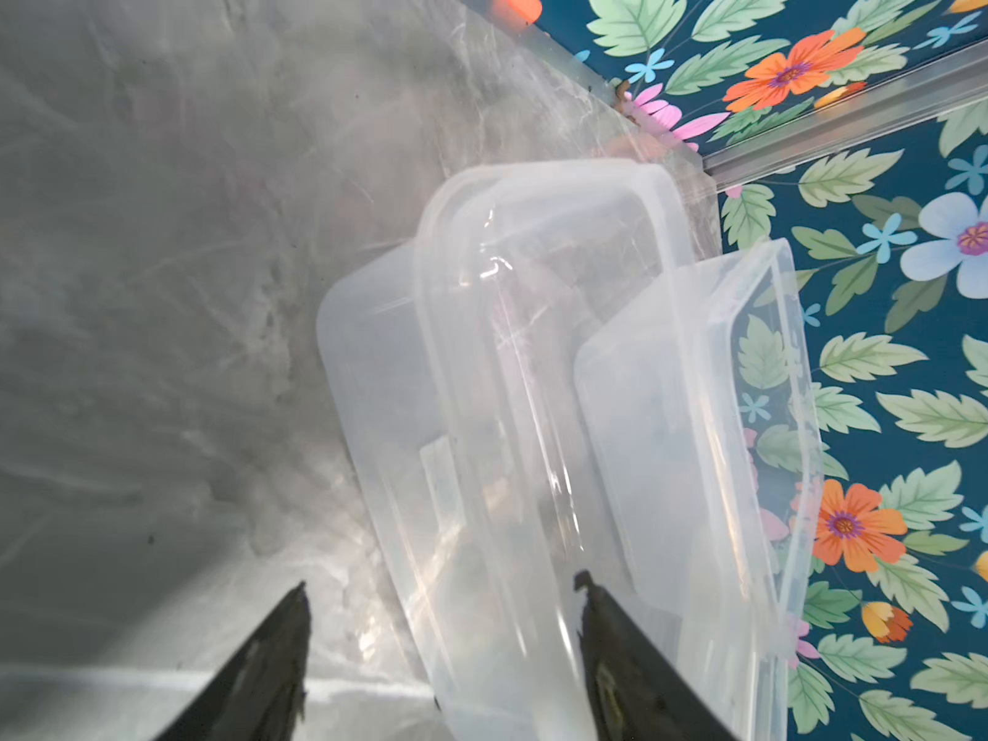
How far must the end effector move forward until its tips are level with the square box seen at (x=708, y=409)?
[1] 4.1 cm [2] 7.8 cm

[2]

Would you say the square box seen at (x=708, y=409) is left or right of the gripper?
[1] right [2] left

[1]

